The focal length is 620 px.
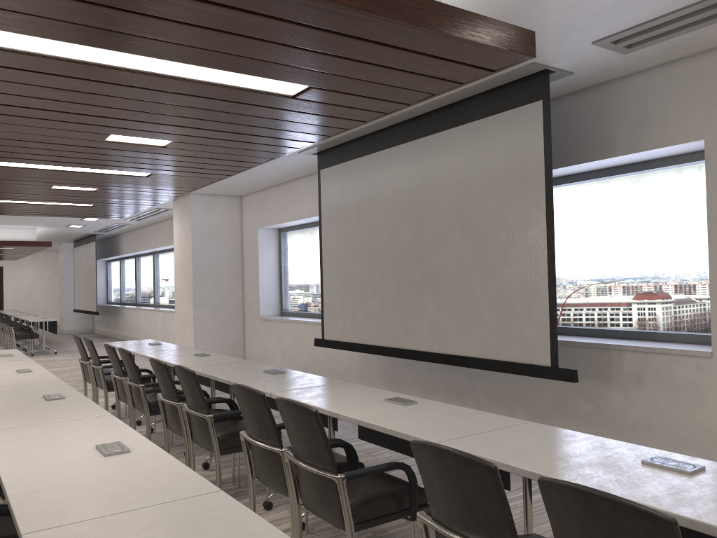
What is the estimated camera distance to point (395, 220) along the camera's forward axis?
5.92 meters

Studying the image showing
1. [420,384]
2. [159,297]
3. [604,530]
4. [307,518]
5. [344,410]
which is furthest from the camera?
[159,297]

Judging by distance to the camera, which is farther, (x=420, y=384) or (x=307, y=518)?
(x=420, y=384)

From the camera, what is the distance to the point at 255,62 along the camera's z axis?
2.86 meters

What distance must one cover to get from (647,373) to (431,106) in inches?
107

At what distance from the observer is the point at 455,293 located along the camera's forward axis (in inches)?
207

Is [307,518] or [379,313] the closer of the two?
[307,518]

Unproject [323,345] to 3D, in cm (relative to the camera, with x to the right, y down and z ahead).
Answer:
(-39, 86, 702)

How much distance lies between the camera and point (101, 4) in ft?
7.37

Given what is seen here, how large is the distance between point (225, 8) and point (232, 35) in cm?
25

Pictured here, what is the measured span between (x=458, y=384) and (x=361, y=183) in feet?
7.39

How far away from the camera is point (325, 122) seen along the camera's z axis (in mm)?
3948

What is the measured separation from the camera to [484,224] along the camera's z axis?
4.97 metres

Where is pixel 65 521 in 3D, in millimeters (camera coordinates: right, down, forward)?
(-837, 721, 1774)

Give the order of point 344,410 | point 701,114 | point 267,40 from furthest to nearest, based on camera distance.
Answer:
point 701,114, point 344,410, point 267,40

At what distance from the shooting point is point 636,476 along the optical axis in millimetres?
2042

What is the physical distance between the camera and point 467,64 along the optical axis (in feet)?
9.75

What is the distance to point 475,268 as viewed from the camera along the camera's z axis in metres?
5.06

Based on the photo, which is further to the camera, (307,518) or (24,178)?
(24,178)

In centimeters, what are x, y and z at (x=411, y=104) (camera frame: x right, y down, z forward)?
(31, -95, 360)

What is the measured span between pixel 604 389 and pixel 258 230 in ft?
21.0

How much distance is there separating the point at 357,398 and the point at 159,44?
2.09m

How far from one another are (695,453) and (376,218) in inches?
133
